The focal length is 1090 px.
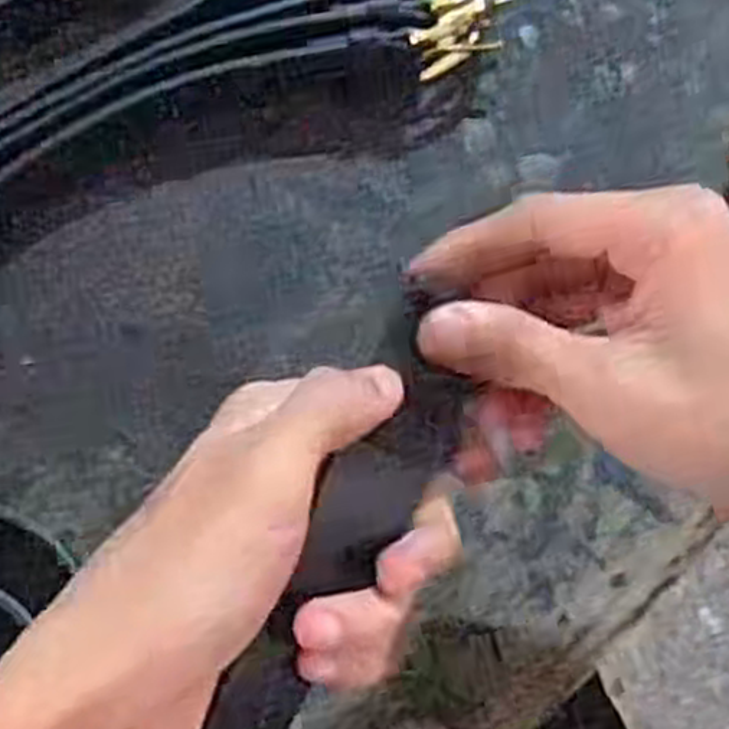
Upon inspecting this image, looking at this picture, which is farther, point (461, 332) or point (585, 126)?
point (585, 126)

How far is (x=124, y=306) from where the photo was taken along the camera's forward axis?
17.09 inches

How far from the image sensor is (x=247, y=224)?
1.451 feet

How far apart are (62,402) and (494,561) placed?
0.570 ft

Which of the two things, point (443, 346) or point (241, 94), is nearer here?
point (443, 346)

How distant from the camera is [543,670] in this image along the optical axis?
404mm

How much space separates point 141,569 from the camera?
25.9 centimetres

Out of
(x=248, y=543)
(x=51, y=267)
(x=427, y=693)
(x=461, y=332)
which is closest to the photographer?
(x=248, y=543)

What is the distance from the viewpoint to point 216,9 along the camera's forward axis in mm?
450

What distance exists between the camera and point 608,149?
0.46 m

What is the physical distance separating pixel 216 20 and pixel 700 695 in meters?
0.95

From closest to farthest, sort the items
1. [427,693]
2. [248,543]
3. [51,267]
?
1. [248,543]
2. [427,693]
3. [51,267]

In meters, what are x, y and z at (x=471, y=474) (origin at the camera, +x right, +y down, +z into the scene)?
(0.041, 0.041, 0.414)

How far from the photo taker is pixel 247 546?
261mm

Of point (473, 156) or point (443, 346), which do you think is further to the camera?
point (473, 156)

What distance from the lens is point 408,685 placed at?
1.289 ft

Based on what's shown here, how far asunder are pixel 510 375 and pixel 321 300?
0.16 m

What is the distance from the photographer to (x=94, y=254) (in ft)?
1.43

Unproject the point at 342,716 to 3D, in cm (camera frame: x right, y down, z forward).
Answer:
(-0.8, 12.2, 38.8)

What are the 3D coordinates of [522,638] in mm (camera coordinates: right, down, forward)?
(57, 99, 400)

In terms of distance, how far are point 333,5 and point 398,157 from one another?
0.221 feet

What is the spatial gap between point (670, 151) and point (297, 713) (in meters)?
0.27

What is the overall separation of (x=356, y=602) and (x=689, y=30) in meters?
0.31
